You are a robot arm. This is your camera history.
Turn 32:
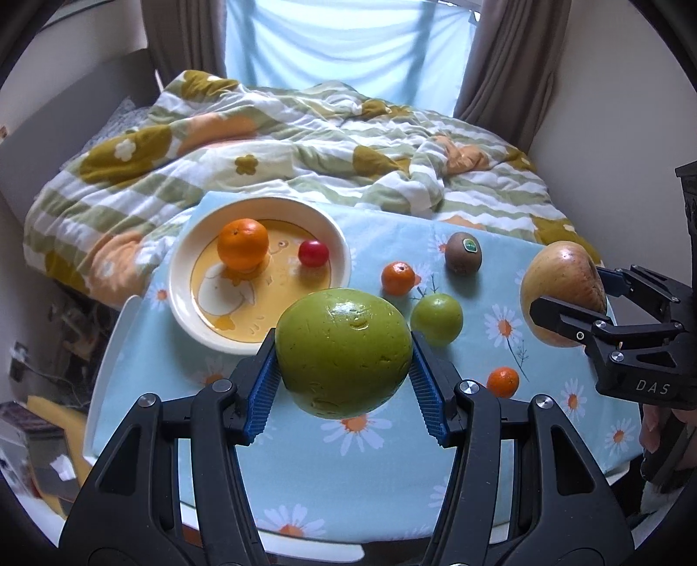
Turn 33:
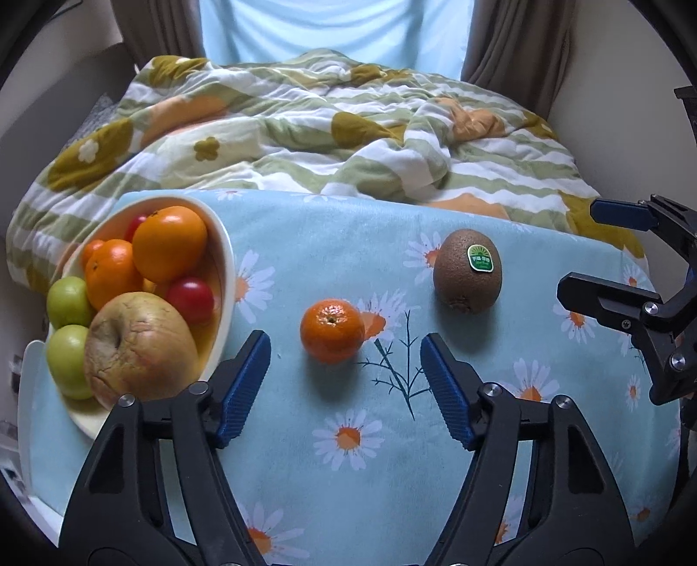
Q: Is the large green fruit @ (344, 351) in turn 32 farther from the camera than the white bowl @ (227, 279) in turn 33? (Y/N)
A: N
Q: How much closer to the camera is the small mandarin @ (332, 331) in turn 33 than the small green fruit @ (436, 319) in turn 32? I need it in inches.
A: 3.8 in
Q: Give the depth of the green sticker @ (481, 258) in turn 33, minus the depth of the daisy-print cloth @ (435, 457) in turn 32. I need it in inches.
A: -1.5 in
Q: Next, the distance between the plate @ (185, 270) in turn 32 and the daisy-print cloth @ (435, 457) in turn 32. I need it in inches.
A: 13.0 in
